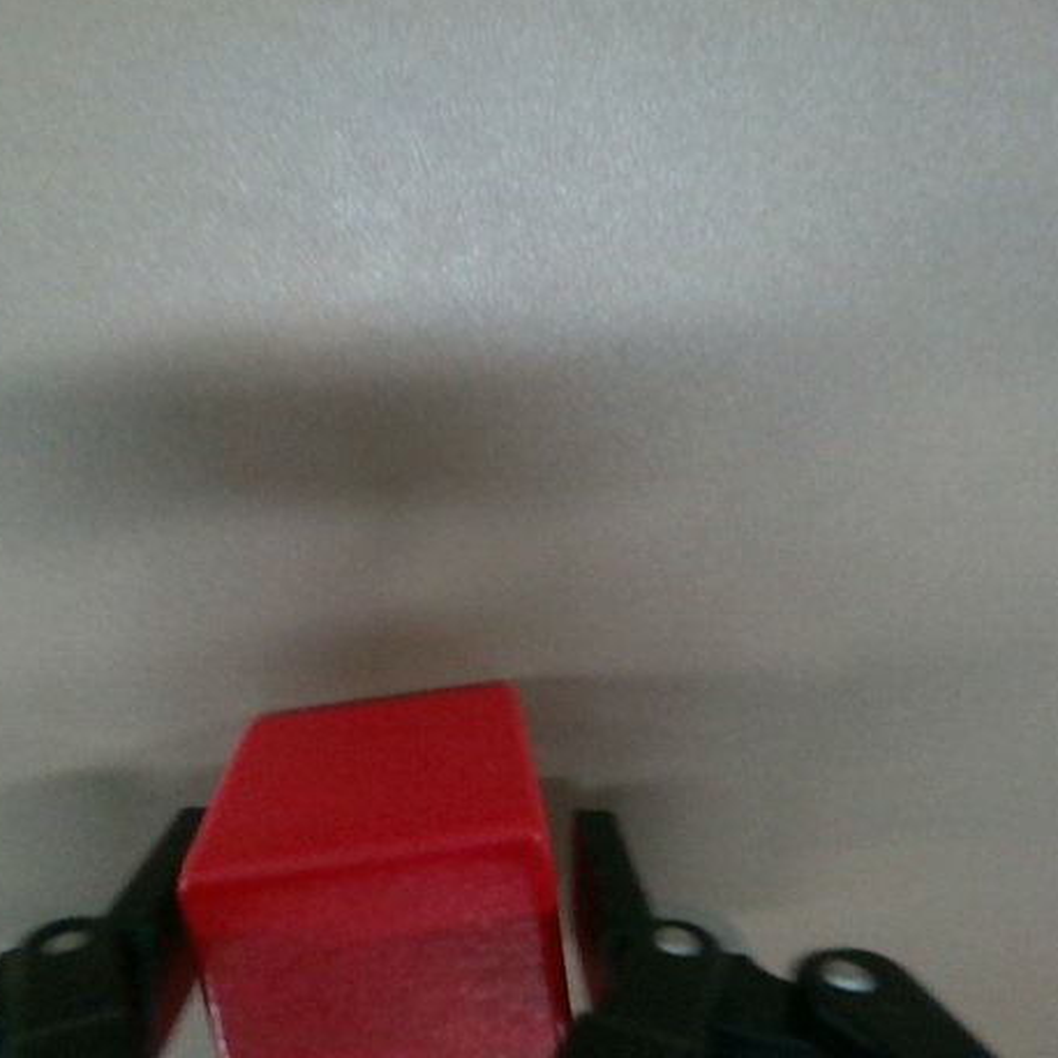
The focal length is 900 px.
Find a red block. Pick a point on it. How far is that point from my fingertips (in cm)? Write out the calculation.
Where the fingertips would meet: at (396, 852), depth ≈ 16.4 cm
Red block: at (370, 902), depth ≈ 11.7 cm
Ahead = object depth − fingertip depth = 11.7 − 16.4 = -4.7 cm
Right of the fingertips ≈ 0.0 cm
Down from the fingertips ≈ -1.1 cm
Distance = √(ahead² + right² + down²) = √((-4.7)² + 0.0² + (-1.1)²) = 4.8 cm
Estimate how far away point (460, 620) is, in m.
0.16
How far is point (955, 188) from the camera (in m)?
0.14
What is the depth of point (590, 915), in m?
0.14
